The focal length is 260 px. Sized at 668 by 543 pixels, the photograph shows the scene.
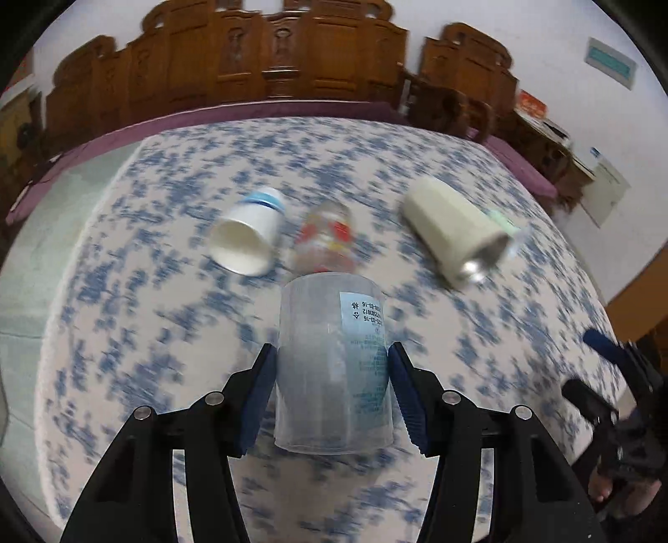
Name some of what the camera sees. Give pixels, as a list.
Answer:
- clear plastic cup (334,368)

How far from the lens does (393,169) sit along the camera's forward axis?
0.429 metres

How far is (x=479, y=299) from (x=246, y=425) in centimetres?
30.1

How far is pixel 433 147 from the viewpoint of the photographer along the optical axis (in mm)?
533

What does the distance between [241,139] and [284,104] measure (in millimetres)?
659

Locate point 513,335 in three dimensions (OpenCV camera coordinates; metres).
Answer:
(0.226, 0.065, 0.260)

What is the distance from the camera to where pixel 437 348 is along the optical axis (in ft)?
0.790

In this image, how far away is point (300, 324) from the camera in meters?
0.110

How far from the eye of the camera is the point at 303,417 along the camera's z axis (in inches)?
3.69

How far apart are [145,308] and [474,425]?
29.2cm

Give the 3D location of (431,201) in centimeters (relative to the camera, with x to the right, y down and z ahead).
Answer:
(11.5, -9.7, 27.7)

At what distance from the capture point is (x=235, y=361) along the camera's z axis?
0.209 m

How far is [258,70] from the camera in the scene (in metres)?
0.832

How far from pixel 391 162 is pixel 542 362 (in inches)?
16.68

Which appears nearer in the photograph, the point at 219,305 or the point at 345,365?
the point at 345,365

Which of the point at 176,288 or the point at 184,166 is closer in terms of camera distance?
the point at 176,288

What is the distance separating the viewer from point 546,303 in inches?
11.76

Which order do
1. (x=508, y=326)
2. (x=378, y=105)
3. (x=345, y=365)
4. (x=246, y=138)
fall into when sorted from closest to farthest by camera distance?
(x=345, y=365) < (x=508, y=326) < (x=246, y=138) < (x=378, y=105)
